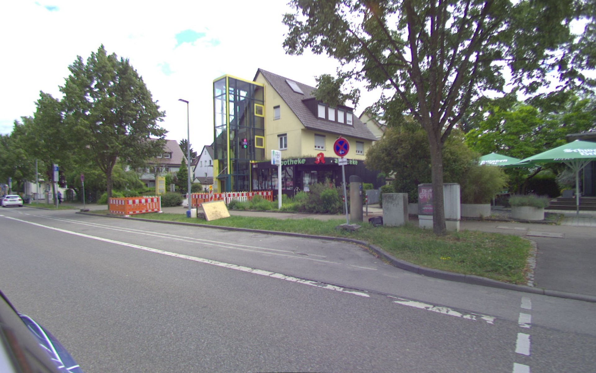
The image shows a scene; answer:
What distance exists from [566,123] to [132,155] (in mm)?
30739

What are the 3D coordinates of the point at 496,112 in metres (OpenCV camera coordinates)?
(6.70, -2.36, 10.22)

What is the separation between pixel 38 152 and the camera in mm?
30081

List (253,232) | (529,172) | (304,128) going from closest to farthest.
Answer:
(253,232), (529,172), (304,128)

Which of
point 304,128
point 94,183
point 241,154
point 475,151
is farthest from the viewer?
point 94,183

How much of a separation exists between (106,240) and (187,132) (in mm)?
7375

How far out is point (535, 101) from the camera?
8.45 m

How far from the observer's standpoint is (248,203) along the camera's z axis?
19495 millimetres

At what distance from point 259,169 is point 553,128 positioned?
2064cm

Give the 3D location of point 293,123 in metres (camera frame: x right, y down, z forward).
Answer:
(0.03, -5.00, 25.79)

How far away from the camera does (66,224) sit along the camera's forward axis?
15.4 metres

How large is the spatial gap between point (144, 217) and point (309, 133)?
46.3 ft

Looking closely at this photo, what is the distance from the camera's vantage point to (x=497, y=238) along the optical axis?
26.0 feet

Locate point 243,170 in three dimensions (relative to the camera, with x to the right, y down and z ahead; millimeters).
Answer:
(-4372, -1275, 27088)

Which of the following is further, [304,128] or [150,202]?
[304,128]

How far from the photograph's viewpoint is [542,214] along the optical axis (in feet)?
35.3

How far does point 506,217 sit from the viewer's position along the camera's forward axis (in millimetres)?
11512

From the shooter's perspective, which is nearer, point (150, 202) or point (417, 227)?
point (417, 227)

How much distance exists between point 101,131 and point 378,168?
19.5 meters

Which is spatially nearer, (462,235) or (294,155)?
(462,235)

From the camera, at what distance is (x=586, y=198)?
1509 centimetres

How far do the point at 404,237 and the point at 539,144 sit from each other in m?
17.6

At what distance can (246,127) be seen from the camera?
2667cm
